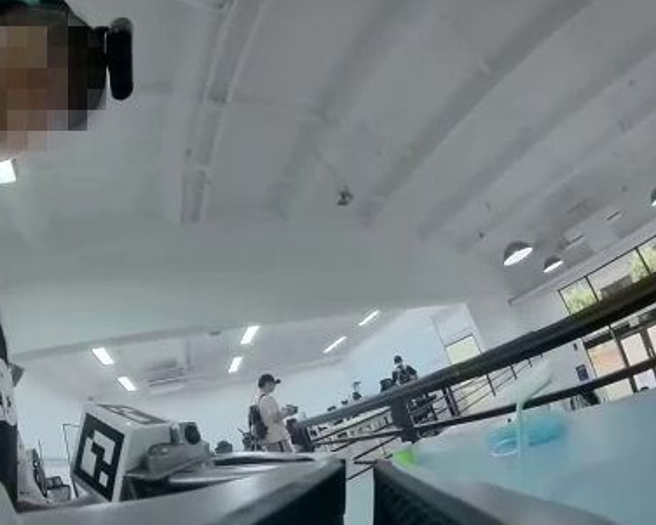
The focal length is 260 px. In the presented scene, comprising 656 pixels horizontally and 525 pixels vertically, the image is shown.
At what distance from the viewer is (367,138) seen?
334.1 cm

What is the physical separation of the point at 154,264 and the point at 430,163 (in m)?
3.942

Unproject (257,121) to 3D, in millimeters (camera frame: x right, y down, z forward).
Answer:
(-724, -1472, 2685)

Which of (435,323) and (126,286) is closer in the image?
(126,286)

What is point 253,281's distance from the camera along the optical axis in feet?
10.607

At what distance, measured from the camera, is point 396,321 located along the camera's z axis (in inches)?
234.68

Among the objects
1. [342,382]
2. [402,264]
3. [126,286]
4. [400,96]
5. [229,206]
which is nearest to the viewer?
[126,286]

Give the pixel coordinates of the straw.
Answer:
(520, 422)

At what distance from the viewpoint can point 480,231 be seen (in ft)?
18.076

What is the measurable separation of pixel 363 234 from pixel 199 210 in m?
2.604

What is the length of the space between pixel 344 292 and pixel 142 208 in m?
2.809

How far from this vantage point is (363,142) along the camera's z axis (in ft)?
11.080

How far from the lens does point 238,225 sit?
3526mm

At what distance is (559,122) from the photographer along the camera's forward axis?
3.316 m

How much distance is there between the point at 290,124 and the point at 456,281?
4.347m

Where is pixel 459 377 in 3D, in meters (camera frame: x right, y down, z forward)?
(0.555, 0.462, 0.943)

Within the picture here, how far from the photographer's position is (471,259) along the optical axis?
6.013m

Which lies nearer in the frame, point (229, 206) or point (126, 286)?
point (126, 286)
